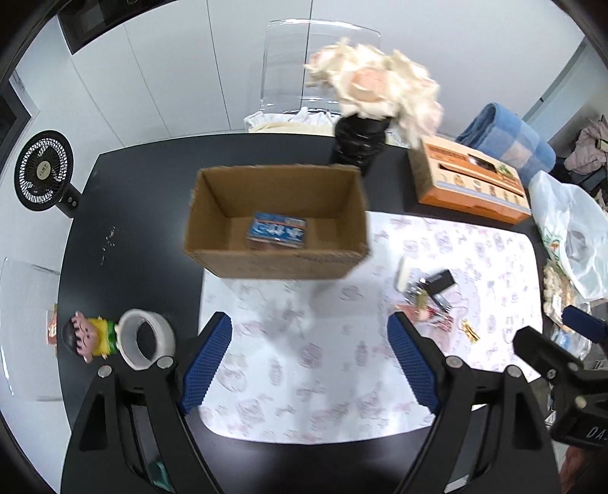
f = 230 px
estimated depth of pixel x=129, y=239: 14 inches
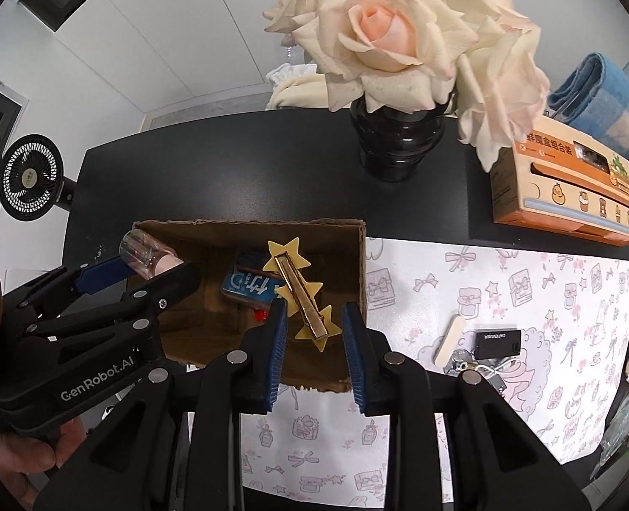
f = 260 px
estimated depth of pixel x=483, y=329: 10 inches
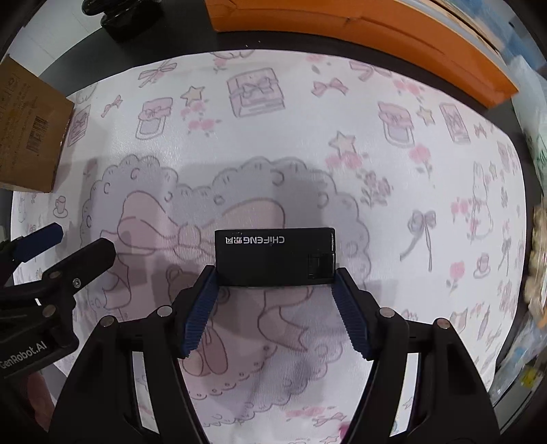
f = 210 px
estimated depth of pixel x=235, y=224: 5 inches
